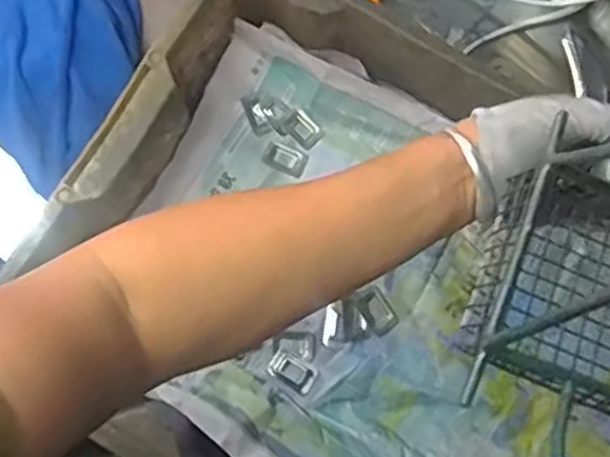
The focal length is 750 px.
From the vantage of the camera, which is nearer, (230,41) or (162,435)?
(162,435)

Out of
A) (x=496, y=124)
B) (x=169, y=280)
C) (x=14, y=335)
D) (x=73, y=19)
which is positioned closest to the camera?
(x=14, y=335)

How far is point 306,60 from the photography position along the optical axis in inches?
26.70

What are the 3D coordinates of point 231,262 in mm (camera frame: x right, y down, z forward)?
(-37, 17, 380)

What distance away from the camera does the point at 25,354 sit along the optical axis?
29.2 cm

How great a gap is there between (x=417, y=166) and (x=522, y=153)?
0.186 feet

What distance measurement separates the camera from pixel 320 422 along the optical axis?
64.6 cm

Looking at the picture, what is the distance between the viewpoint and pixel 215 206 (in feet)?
1.29

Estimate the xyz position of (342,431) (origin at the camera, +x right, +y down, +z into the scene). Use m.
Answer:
(0.032, 0.169, 0.646)

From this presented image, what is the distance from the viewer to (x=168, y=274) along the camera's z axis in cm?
37.0

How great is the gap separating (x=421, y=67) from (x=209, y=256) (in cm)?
32.7

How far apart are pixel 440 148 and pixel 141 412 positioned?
0.30 metres

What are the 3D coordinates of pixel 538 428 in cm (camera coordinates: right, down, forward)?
(20.1, 17.0, 65.9)

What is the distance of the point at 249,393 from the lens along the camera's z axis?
0.64 meters

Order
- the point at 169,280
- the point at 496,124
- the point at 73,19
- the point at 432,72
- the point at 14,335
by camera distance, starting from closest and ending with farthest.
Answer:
the point at 14,335 → the point at 169,280 → the point at 496,124 → the point at 432,72 → the point at 73,19

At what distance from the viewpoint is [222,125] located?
0.70 m

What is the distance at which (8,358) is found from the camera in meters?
0.28

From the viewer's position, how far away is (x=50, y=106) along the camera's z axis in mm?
690

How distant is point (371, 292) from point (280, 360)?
0.327ft

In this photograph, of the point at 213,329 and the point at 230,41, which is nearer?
the point at 213,329

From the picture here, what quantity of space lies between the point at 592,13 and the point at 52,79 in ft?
1.81

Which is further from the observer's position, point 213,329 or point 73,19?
point 73,19

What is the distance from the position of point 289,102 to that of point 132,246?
0.36m
